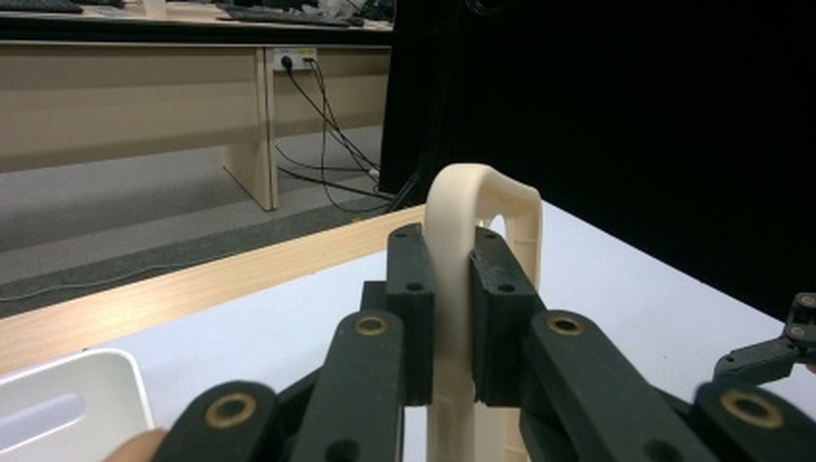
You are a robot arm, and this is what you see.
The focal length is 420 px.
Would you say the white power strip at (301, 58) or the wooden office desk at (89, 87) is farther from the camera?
The white power strip.

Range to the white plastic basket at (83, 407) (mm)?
223 mm.

